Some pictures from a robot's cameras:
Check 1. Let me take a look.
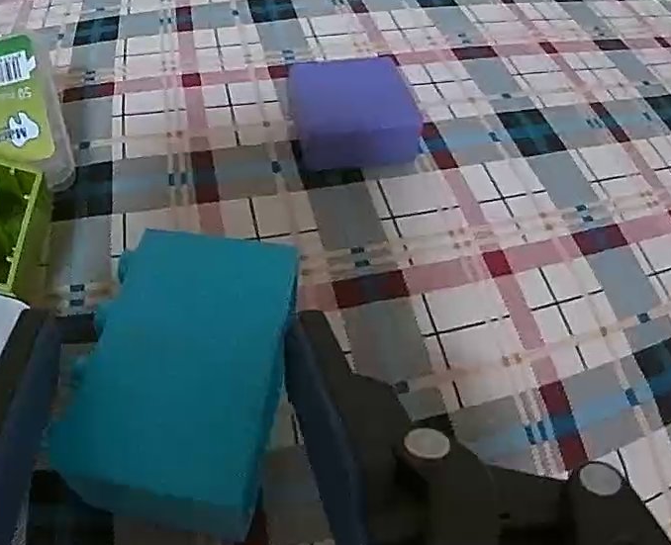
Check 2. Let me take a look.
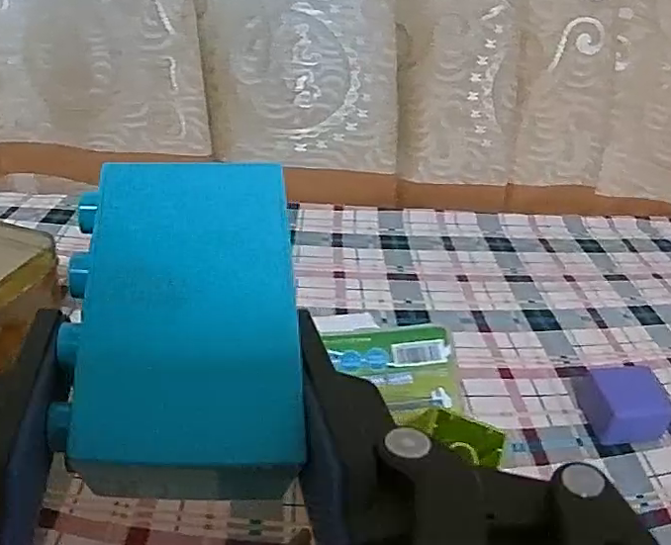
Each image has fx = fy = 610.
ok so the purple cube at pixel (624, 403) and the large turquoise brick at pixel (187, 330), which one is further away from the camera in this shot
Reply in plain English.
The purple cube is further.
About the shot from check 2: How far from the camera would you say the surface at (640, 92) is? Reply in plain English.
Maybe 470 millimetres.
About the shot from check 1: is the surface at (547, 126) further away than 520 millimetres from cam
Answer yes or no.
No
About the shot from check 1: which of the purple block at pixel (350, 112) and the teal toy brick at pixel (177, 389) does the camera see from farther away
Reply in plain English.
It's the purple block.
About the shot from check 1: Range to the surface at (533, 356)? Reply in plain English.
Roughly 166 millimetres from the viewpoint.
